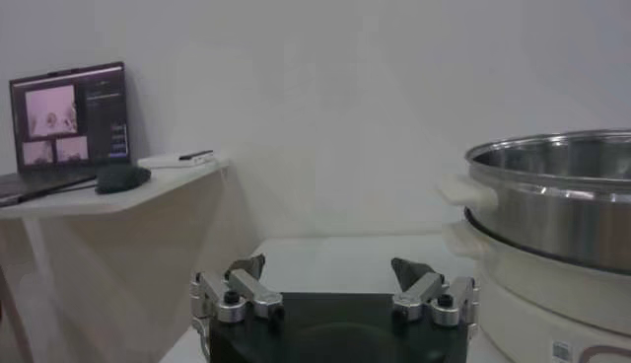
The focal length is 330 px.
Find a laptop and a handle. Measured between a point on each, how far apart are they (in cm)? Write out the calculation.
Laptop: pixel (69, 105), depth ≈ 80.2 cm
Handle: pixel (463, 191), depth ≈ 33.9 cm
Gap in the image plane ≈ 79.9 cm
Depth gap = 80.2 - 33.9 = 46.3 cm
Total distance = √(gap in the image plane² + depth gap²) = √(79.9² + 46.3²) = 92.3 cm
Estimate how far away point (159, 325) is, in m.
0.950
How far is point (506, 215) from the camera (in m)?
0.313
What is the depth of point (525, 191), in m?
0.288
